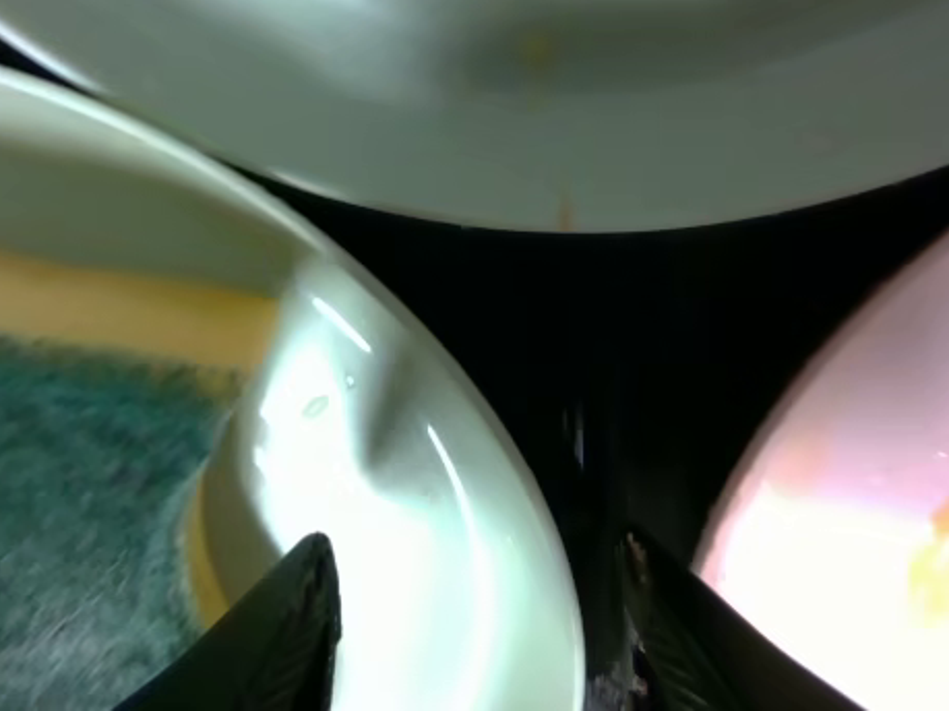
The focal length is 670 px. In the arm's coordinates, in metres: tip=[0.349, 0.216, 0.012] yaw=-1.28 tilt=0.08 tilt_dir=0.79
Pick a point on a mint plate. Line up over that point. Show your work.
Mint plate: at (422, 507)
Spot straight below the gripper: (458, 512)
Error right in the image ≈ -0.006 m
Error up in the image ≈ 0.001 m
Image right, in the arm's axes = (cos(yaw), sin(yaw)) = (cos(-1.28), sin(-1.28)) = (0.287, -0.958)
Image up, in the arm's axes = (-sin(yaw), cos(yaw)) = (0.958, 0.287)
Move = error right · image right + error up · image up = -0.006 · (0.287, -0.958) + 0.001 · (0.958, 0.287) = (-0.001, 0.006) m
Target = tip + move = (0.349, 0.216) + (-0.001, 0.006) = (0.348, 0.222) m
Length of the move = √((-0.001)² + 0.006²) = 0.006 m
Already lined up (within 0.02 m)? 0.006 < 0.02, so yes
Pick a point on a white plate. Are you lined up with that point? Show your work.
White plate: at (916, 464)
Spot straight below the gripper: (458, 512)
Error right in the image ≈ 0.065 m
Error up in the image ≈ 0.016 m
Image right, in the arm's axes = (cos(yaw), sin(yaw)) = (cos(-1.28), sin(-1.28)) = (0.287, -0.958)
Image up, in the arm's axes = (-sin(yaw), cos(yaw)) = (0.958, 0.287)
Move = error right · image right + error up · image up = 0.065 · (0.287, -0.958) + 0.016 · (0.958, 0.287) = (0.034, -0.058) m
Target = tip + move = (0.349, 0.216) + (0.034, -0.058) = (0.383, 0.158) m
Length of the move = √(0.034² + (-0.058)²) = 0.067 m
Lined up (within 0.02 m)? 0.067 ≥ 0.02, so no
